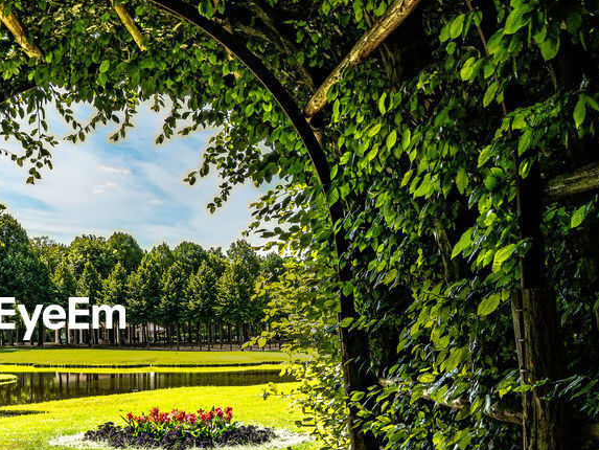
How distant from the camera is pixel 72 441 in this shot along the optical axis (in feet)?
40.6

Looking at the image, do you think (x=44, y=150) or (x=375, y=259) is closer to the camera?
(x=375, y=259)

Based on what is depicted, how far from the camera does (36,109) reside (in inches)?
310

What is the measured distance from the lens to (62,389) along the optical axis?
26216 mm

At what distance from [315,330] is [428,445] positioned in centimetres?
175

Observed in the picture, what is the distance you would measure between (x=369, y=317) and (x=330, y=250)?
590 millimetres

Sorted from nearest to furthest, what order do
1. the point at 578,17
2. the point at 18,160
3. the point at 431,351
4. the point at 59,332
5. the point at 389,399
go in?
the point at 578,17 → the point at 431,351 → the point at 389,399 → the point at 18,160 → the point at 59,332

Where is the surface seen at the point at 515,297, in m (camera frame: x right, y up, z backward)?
(0.80, -0.29, -2.75)

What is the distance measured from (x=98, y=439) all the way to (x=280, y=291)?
870cm

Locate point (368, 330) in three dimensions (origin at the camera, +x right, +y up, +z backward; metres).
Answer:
(0.44, -0.71, -4.56)

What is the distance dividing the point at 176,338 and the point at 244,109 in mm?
69722

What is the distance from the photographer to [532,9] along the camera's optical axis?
244 centimetres

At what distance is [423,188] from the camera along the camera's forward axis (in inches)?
115

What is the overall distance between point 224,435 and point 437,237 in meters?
10.3

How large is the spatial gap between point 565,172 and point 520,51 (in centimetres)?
47

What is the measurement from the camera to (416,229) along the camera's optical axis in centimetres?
344

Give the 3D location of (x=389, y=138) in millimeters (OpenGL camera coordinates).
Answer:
(373, 365, -3181)

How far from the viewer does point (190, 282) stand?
216 ft

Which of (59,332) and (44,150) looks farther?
(59,332)

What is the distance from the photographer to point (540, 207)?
274cm

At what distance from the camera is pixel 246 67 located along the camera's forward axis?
5099 mm

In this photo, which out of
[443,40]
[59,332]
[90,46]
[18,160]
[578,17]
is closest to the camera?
[578,17]

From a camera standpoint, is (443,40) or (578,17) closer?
(578,17)
